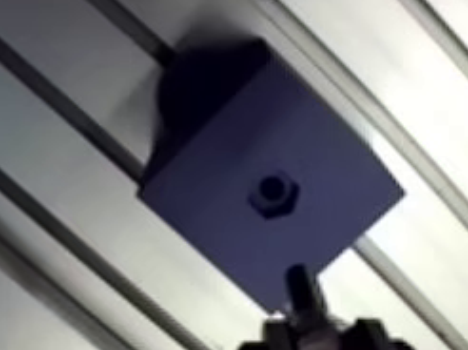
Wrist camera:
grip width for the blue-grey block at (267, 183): 3 in
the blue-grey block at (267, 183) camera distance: 11 in
